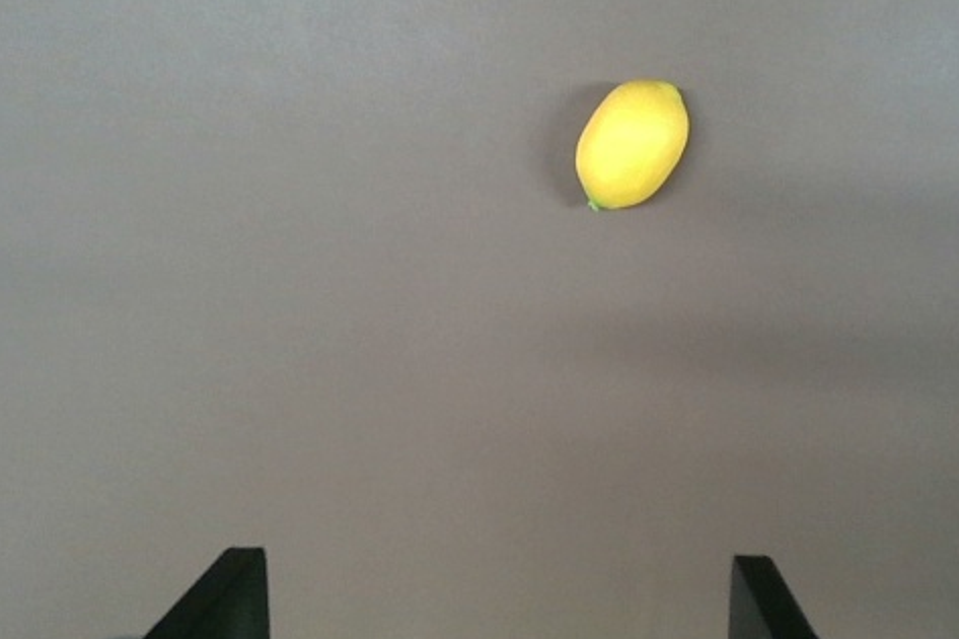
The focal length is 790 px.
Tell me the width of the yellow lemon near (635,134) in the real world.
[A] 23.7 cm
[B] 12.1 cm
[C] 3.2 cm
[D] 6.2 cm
[D]
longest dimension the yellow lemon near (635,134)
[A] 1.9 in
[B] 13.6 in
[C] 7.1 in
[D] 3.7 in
[D]
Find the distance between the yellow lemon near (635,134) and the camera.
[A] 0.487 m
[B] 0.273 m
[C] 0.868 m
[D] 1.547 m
[A]
